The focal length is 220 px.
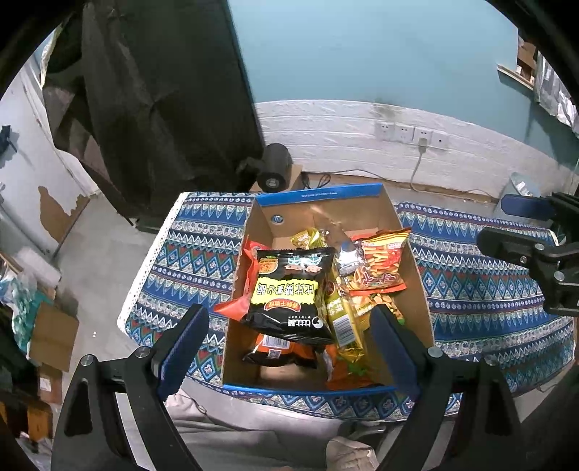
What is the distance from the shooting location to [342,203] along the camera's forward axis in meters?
0.378

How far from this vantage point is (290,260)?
0.793 feet

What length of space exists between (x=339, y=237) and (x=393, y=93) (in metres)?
0.681

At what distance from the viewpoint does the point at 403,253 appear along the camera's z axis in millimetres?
277

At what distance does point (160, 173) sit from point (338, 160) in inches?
29.89

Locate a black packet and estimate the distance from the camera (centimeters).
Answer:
[289,294], 20.1 centimeters

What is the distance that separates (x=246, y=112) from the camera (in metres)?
0.765

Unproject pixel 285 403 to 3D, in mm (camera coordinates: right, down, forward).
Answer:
(-4, 233, 268)

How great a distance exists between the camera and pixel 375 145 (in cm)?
84.8

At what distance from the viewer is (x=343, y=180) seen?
3.412 feet

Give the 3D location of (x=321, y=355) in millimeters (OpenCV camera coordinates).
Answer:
(47, 160, 290)

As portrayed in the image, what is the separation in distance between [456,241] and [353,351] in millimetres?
352

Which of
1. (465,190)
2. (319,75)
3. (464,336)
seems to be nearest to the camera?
(464,336)

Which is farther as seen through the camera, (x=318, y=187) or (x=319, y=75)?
(x=318, y=187)

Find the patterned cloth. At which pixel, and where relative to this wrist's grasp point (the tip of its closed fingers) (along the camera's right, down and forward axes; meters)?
(187, 261), offset (-0.222, 0.003, 0.327)

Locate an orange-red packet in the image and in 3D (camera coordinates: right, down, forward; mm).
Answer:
[380, 265], at (110, 25, 249)

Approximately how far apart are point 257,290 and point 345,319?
0.103 meters

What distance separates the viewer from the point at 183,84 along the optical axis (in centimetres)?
42.9

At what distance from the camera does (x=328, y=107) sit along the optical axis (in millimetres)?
759

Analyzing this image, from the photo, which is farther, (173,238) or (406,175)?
(406,175)

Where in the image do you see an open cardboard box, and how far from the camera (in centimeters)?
[412,275], 24.9 centimeters
